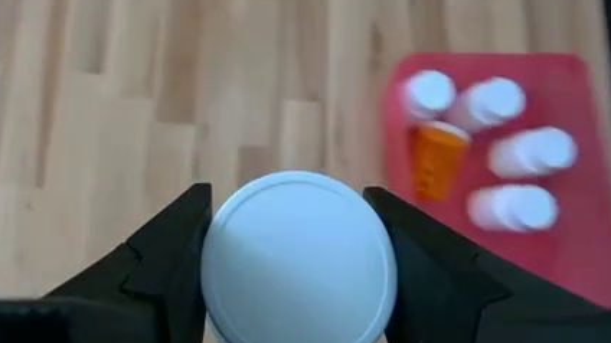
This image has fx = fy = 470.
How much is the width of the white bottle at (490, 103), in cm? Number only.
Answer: 3.9
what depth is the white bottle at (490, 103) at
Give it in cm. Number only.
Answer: 41.0
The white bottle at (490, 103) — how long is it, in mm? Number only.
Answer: 74
